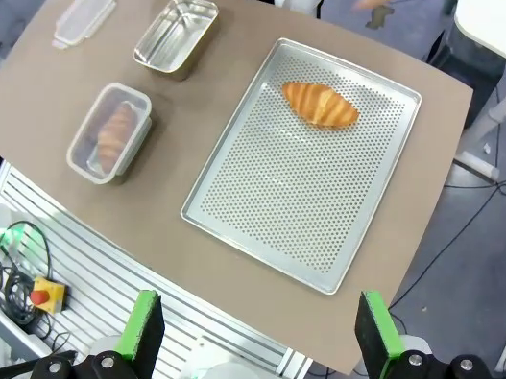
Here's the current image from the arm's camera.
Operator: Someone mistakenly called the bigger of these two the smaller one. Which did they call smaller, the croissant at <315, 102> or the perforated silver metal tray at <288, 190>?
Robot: the perforated silver metal tray
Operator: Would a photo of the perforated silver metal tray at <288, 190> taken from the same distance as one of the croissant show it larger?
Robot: yes
